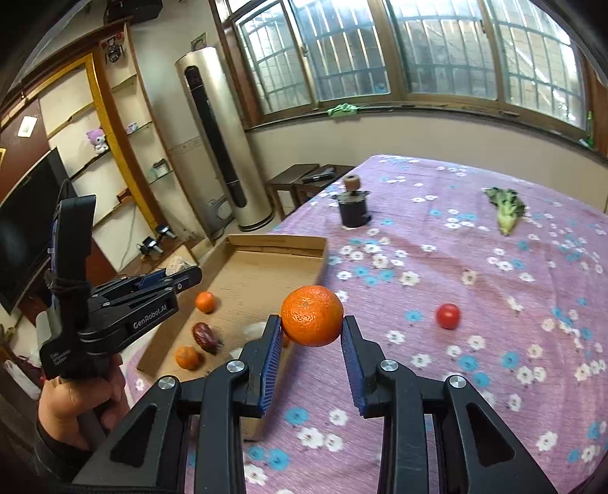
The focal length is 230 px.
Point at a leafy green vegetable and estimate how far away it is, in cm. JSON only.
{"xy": [505, 209], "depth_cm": 33.5}
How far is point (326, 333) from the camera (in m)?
0.11
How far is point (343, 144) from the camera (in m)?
1.44
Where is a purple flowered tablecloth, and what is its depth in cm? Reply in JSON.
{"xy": [494, 289], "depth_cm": 24.0}
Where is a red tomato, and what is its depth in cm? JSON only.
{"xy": [447, 315], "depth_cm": 23.2}
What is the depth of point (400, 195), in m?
0.49
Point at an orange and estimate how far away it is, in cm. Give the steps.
Position in the image: (312, 315)
Edges: (280, 315), (343, 315)
Span in pixels = 343 - 280 = 63 px
Real span: about 3.1 cm
Distance = focal length * real span / span in pixels = 230 * 3.1 / 63 = 11.3 cm
